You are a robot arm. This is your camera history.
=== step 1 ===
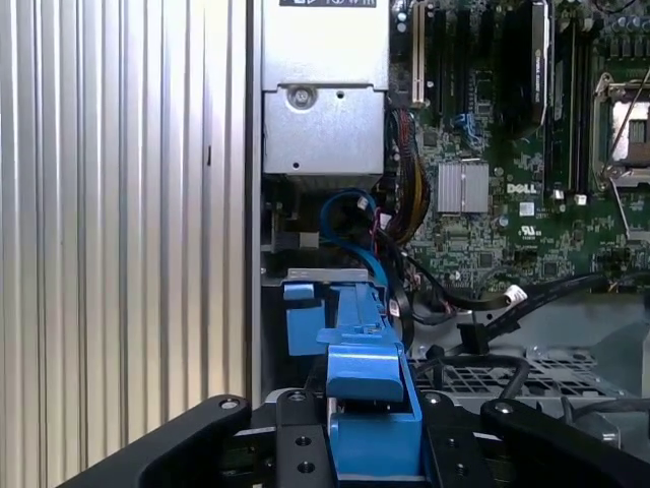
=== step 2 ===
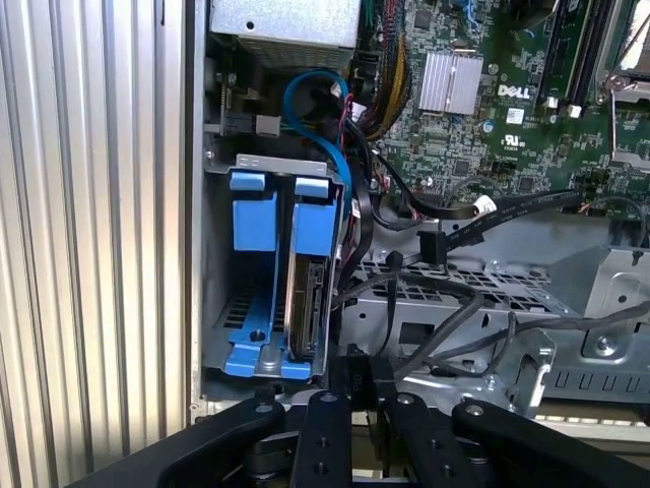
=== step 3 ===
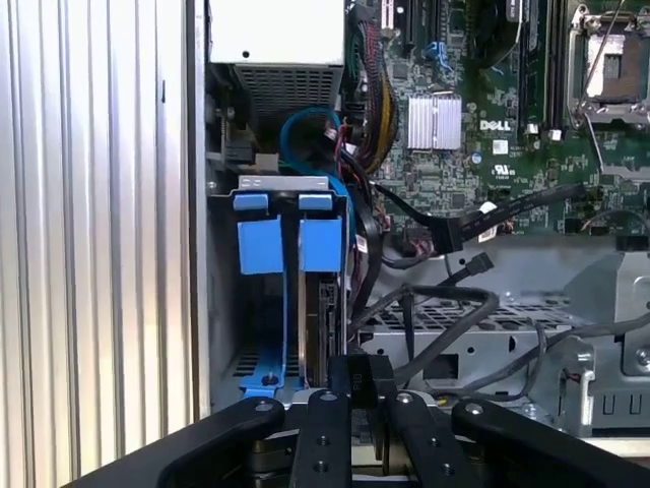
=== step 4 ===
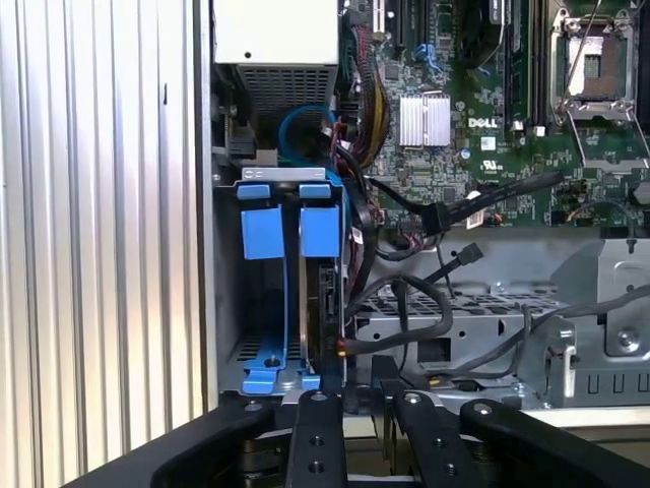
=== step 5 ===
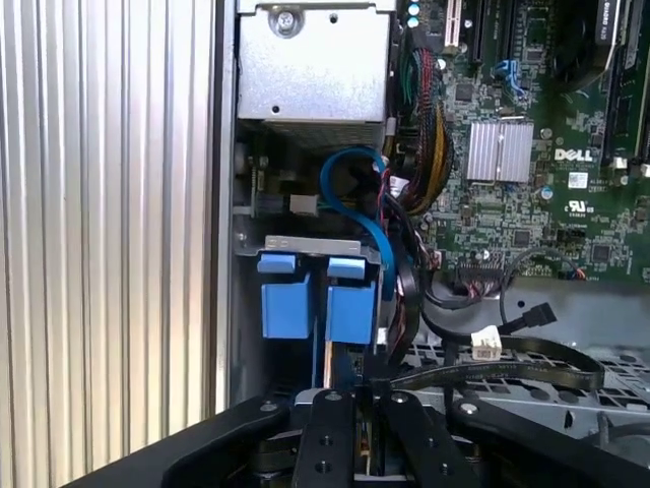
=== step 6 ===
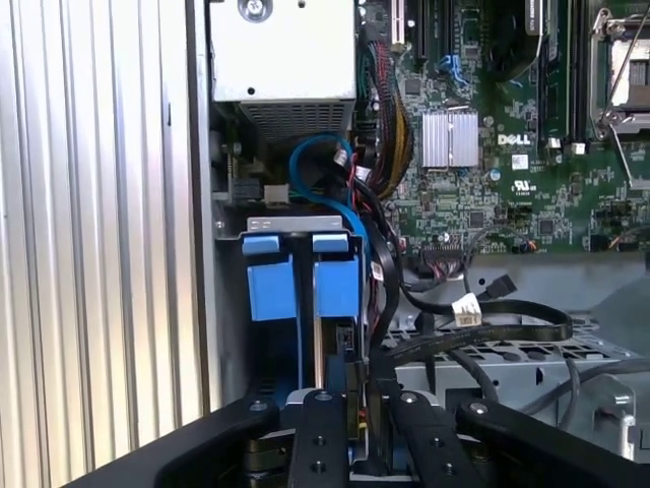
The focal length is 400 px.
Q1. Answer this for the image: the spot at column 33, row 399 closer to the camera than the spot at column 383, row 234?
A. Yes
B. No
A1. B

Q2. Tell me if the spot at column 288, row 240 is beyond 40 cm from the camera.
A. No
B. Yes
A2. A

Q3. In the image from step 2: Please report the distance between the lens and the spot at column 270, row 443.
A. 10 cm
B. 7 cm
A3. A

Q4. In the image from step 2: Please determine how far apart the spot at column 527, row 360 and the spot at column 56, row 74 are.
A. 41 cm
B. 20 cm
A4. A

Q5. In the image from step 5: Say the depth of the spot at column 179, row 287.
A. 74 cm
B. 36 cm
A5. B

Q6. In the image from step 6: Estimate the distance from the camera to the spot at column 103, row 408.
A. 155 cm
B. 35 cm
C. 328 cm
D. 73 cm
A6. B

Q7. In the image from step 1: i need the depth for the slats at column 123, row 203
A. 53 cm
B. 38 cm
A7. B

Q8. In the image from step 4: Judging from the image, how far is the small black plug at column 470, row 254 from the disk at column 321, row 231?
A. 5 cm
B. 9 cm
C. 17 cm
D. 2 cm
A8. C

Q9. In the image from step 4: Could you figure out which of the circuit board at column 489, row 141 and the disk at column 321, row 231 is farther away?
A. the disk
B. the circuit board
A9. B

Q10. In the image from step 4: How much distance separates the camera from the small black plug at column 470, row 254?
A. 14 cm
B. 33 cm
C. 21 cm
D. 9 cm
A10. B

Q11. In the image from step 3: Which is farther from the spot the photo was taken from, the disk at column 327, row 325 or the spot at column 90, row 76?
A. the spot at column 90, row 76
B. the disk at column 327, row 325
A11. A

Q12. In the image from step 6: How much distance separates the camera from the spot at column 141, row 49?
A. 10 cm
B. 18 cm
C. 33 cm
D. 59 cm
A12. C

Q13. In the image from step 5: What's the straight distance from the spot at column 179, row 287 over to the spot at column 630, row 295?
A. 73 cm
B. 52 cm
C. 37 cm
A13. C

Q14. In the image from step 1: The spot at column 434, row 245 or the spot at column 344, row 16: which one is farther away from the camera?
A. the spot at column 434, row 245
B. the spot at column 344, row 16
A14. A

